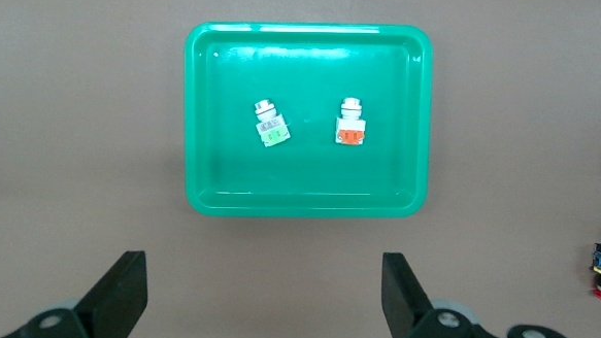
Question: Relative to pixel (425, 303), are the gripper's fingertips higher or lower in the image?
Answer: higher

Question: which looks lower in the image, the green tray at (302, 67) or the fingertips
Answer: the fingertips

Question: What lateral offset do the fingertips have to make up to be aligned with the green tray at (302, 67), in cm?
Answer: 2.6 centimetres right

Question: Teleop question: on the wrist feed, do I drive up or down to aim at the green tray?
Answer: up

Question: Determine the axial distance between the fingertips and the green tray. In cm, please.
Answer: 40.5 centimetres

